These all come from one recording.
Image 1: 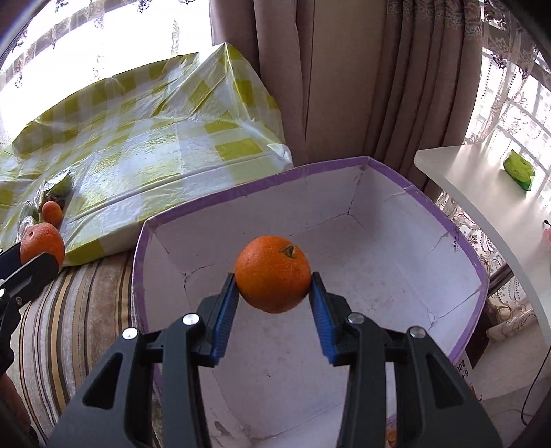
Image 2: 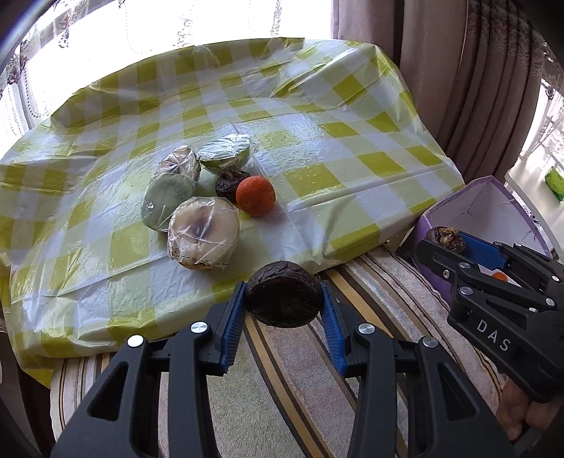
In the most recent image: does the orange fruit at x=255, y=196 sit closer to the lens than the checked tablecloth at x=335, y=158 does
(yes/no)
Yes.

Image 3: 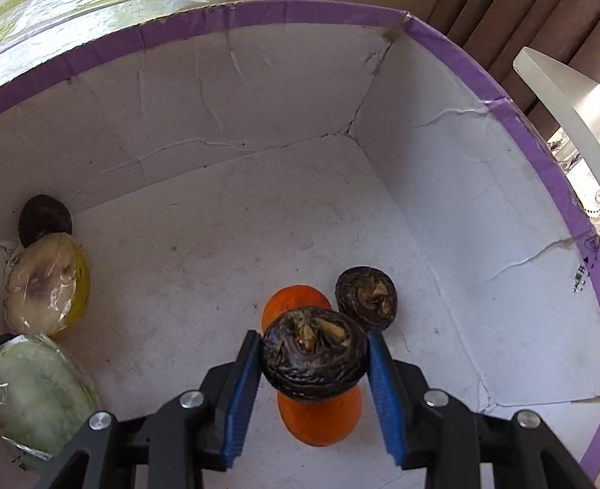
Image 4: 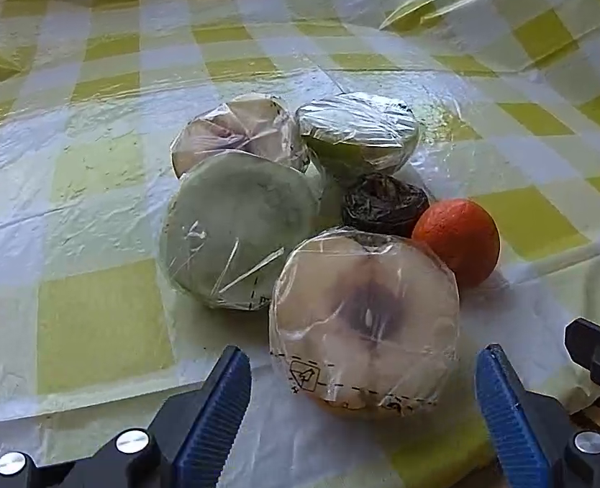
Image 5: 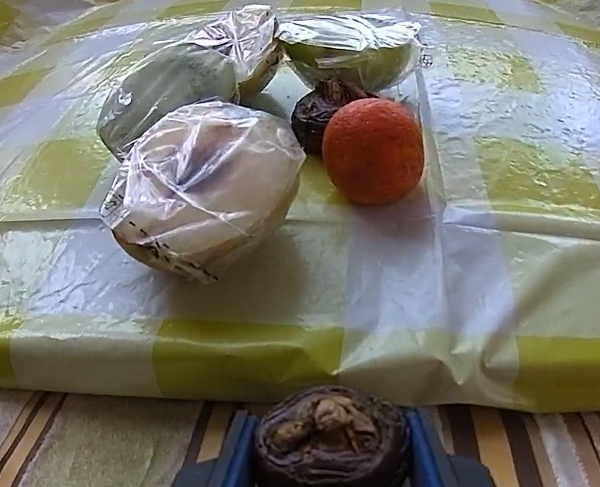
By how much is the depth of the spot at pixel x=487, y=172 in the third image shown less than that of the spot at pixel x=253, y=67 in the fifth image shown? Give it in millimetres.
61 mm.

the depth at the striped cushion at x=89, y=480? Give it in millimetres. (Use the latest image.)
120 mm.

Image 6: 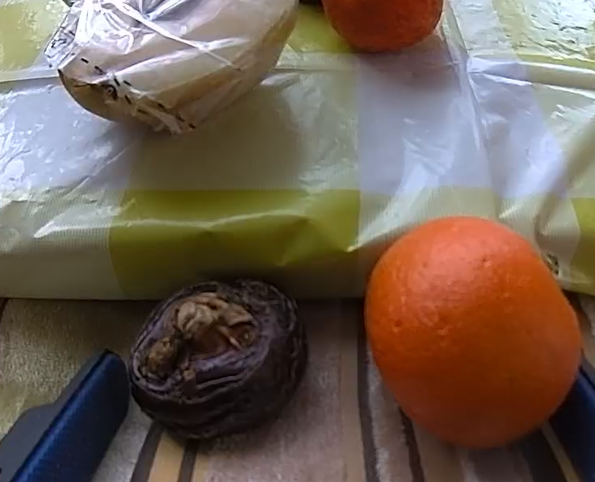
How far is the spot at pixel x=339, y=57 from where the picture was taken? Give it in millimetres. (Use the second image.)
361 mm.

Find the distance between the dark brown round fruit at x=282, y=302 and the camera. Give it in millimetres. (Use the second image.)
104 mm.

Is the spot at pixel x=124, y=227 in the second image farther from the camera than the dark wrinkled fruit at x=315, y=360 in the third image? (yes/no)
Yes.

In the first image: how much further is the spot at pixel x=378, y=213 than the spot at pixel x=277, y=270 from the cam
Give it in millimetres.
193 mm.

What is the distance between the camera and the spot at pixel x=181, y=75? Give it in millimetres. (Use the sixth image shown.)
102 mm.

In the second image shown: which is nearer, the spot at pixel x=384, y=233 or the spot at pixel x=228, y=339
The spot at pixel x=228, y=339.

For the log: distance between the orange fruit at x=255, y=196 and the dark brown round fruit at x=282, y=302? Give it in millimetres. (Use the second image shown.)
113 mm.

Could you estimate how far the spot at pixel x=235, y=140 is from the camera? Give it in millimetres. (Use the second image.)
242 mm.

